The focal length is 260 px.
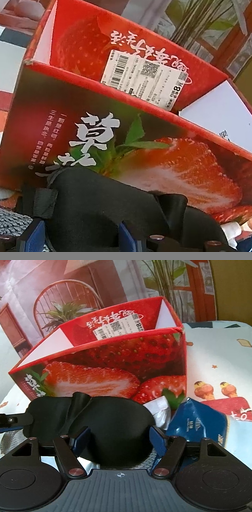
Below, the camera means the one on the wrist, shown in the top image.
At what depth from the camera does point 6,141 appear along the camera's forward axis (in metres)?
0.181

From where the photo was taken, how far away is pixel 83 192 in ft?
0.549

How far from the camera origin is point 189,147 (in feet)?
0.667

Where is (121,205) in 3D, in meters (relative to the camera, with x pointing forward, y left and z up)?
(0.170, 0.002, -0.052)

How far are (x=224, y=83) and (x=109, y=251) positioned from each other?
1.201 feet

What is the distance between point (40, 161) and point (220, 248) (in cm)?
15.2

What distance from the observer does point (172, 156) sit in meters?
0.208

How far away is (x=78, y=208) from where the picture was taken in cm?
15.7

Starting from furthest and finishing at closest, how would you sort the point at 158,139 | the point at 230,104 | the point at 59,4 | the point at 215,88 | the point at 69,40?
1. the point at 215,88
2. the point at 230,104
3. the point at 69,40
4. the point at 59,4
5. the point at 158,139

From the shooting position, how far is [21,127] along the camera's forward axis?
17.4cm

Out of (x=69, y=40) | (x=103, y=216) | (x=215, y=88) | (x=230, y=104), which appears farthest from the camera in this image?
(x=215, y=88)

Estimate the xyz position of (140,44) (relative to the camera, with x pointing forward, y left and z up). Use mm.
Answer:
(377, -24, 120)

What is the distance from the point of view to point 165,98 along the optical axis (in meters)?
0.438

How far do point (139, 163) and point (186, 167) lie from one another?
4.2 cm

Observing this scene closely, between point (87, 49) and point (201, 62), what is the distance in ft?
0.588

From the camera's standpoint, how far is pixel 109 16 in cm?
34.5

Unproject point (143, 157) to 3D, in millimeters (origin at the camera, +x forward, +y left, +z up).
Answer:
(205, -14, -24)

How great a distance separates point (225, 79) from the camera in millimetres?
431

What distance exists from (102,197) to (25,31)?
1.870 feet

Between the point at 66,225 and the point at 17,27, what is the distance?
59.2 centimetres

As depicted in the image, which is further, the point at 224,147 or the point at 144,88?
the point at 144,88

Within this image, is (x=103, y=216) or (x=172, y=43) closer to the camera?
(x=103, y=216)

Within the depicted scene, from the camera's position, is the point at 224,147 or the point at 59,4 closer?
the point at 224,147
